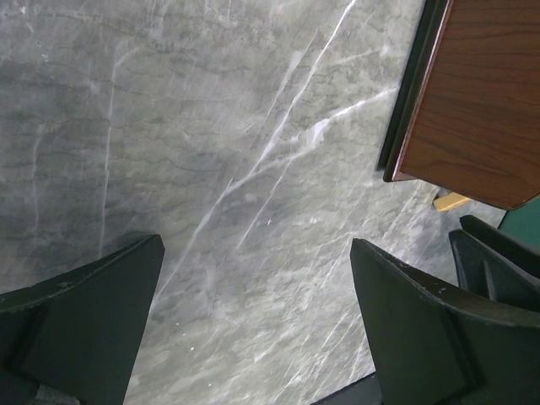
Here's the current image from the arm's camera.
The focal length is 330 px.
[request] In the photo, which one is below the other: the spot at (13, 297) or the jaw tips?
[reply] the spot at (13, 297)
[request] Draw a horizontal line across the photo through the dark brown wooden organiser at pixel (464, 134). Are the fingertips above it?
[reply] no
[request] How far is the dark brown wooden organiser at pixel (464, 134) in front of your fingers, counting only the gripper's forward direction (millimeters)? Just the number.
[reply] 73
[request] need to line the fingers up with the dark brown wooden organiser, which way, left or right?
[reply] right
